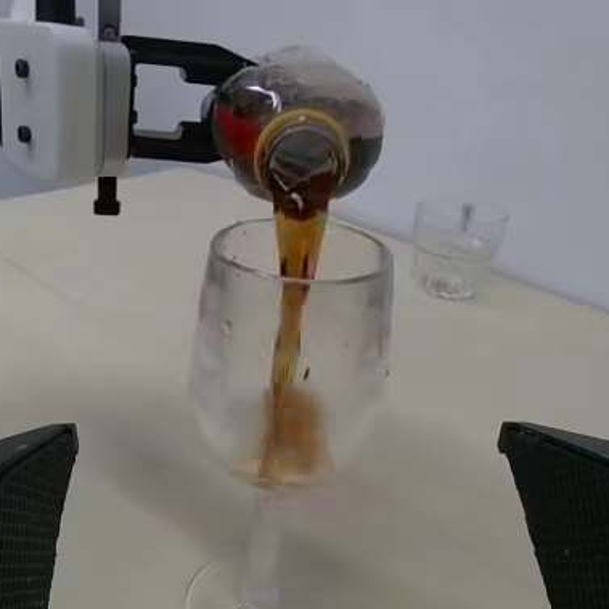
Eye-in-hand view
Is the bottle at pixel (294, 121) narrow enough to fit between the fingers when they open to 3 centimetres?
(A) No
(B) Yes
A
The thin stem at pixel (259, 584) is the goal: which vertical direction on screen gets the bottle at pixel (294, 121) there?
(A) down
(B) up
A
